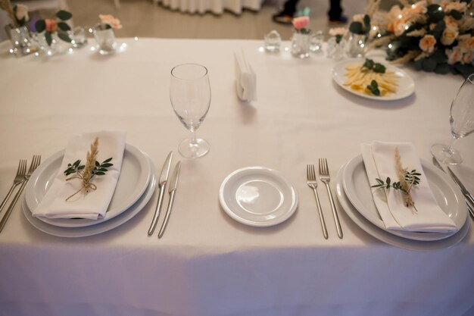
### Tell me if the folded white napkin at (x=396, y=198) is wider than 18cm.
no

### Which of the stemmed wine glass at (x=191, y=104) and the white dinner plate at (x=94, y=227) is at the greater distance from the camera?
the stemmed wine glass

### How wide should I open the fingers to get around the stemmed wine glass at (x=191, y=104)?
approx. 8.2cm

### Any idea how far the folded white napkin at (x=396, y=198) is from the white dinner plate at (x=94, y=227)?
approx. 56.8cm

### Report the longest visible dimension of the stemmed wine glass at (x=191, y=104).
approx. 20.2cm

